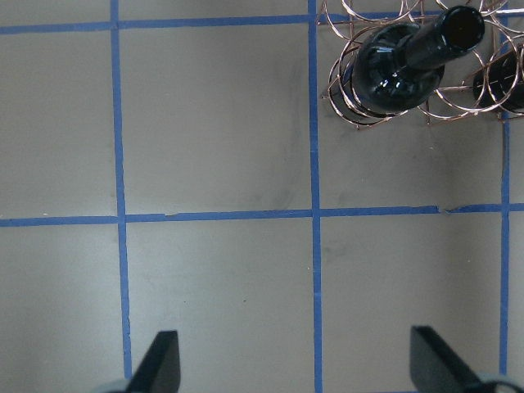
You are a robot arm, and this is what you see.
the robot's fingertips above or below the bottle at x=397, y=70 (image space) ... below
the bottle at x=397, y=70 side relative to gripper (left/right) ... right
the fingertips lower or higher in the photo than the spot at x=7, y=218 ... lower
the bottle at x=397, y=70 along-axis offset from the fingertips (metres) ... 0.138
